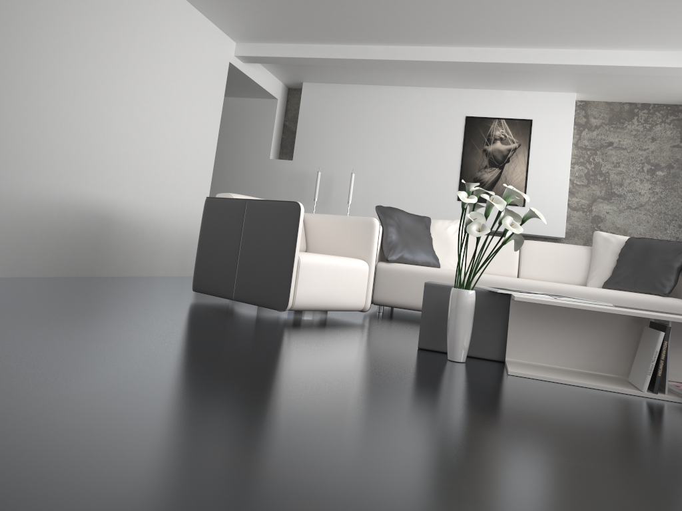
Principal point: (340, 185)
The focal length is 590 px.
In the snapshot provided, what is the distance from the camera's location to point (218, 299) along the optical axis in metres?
3.89

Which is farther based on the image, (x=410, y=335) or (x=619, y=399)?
(x=410, y=335)

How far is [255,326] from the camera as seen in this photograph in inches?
113

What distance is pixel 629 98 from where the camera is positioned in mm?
6538

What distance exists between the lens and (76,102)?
412 centimetres

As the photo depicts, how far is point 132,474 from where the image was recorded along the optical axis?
960mm

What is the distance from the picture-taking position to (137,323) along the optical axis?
2.52 metres

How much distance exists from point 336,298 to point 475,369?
1.24 metres

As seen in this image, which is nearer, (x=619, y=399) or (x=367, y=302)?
(x=619, y=399)

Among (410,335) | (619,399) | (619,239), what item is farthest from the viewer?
(619,239)

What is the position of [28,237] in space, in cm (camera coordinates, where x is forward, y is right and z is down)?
(381, -203, 34)

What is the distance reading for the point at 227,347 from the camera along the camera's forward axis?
2.20 m

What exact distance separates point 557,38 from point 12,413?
5.04 metres

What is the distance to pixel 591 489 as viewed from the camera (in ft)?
3.80

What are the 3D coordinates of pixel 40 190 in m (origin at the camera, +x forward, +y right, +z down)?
(3.87, -1.98, 0.04)

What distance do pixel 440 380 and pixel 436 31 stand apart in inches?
154

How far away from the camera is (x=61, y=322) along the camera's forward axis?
2.30 m

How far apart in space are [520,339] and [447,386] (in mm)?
799

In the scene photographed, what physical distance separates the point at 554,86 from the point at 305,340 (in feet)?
16.1

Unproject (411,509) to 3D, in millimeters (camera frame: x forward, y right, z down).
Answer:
(961, 115, 532)

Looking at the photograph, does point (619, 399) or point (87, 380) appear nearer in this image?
point (87, 380)

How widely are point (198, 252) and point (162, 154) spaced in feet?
5.65

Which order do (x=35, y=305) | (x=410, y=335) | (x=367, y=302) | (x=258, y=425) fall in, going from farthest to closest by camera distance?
(x=367, y=302) → (x=410, y=335) → (x=35, y=305) → (x=258, y=425)
